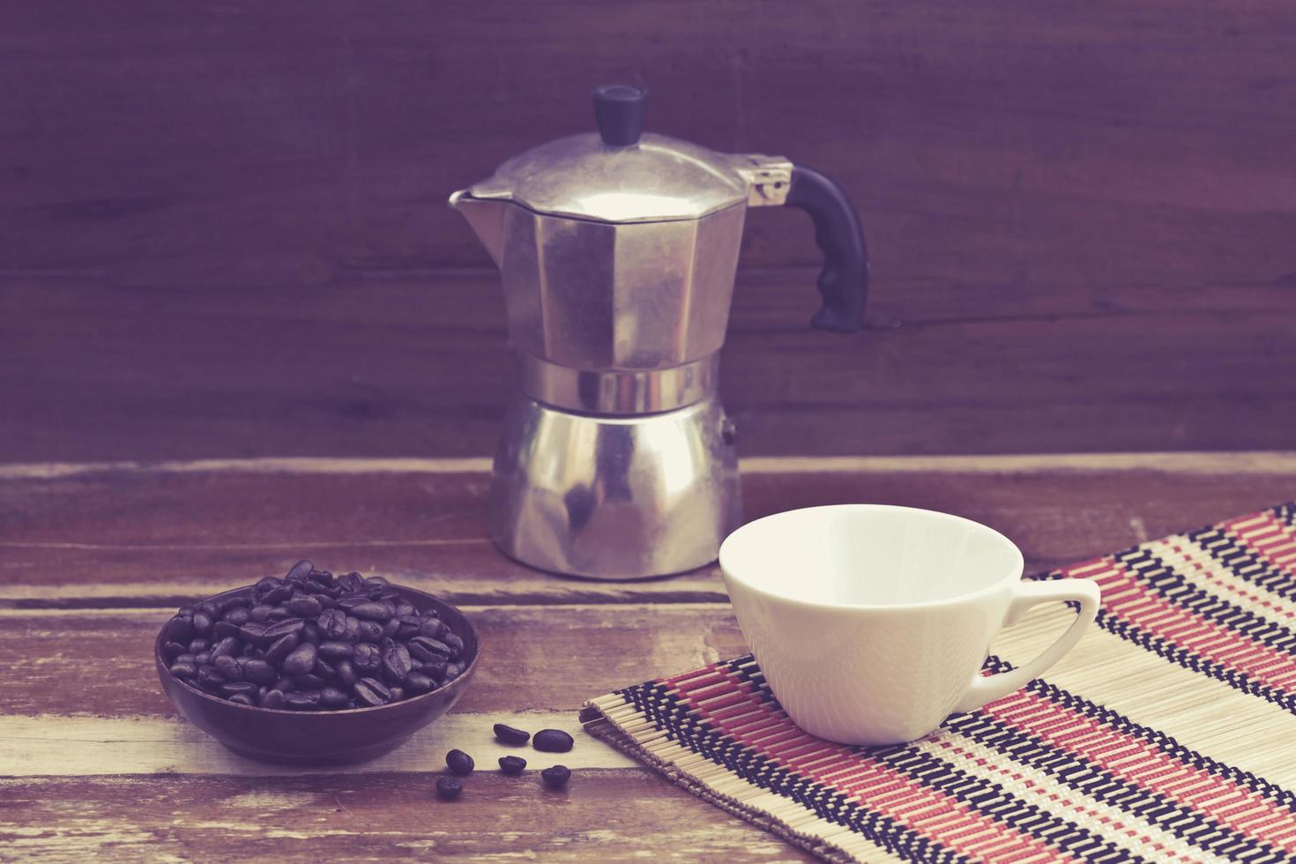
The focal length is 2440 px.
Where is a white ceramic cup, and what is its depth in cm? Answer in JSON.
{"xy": [885, 615], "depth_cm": 66.6}
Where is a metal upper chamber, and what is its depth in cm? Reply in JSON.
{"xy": [618, 256], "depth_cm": 78.7}
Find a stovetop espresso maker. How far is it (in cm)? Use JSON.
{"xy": [633, 337], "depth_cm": 80.5}
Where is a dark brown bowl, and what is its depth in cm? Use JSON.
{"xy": [322, 726], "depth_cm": 67.7}
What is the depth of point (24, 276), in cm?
92.5
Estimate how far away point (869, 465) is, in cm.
96.3
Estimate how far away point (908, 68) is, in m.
0.91
